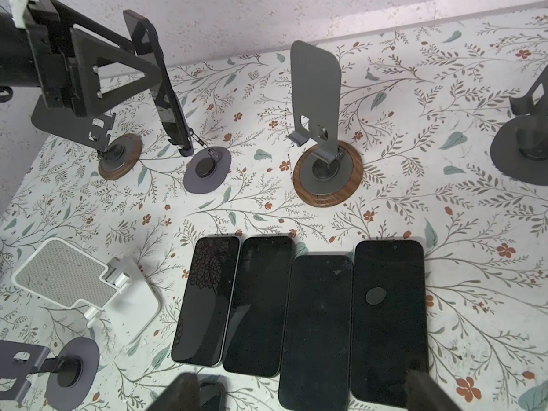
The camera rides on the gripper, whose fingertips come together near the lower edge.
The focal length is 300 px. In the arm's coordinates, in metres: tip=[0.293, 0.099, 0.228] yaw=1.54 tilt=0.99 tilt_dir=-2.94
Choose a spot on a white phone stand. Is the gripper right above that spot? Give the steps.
White phone stand: pixel (59, 274)
Going straight down, the gripper lands at: (376, 387)
Error right in the picture ≈ -0.335 m
Error up in the picture ≈ 0.110 m
Picture right, in the arm's axes = (cos(yaw), sin(yaw)) = (cos(1.54), sin(1.54)) = (0.031, 1.000)
Picture up, in the arm's axes = (-sin(yaw), cos(yaw)) = (-1.000, 0.031)
Move = error right × picture right + error up × picture up = -0.335 × (0.031, 1.000) + 0.110 × (-1.000, 0.031) = (-0.120, -0.332) m
Target = tip + move = (0.293, 0.099) + (-0.120, -0.332) = (0.173, -0.233) m
Length of the move = √((-0.120)² + (-0.332)²) = 0.353 m
Lined up (within 0.02 m)? 0.353 ≥ 0.02, so no
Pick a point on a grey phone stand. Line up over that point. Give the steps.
Grey phone stand: pixel (540, 133)
Going straight down, the gripper lands at: (376, 387)
Error right in the picture ≈ 0.177 m
Error up in the picture ≈ 0.193 m
Picture right, in the arm's axes = (cos(yaw), sin(yaw)) = (cos(1.54), sin(1.54)) = (0.031, 1.000)
Picture up, in the arm's axes = (-sin(yaw), cos(yaw)) = (-1.000, 0.031)
Move = error right × picture right + error up × picture up = 0.177 × (0.031, 1.000) + 0.193 × (-1.000, 0.031) = (-0.188, 0.183) m
Target = tip + move = (0.293, 0.099) + (-0.188, 0.183) = (0.105, 0.282) m
Length of the move = √((-0.188)² + 0.183²) = 0.262 m
Already lined up (within 0.02 m)? 0.262 ≥ 0.02, so no
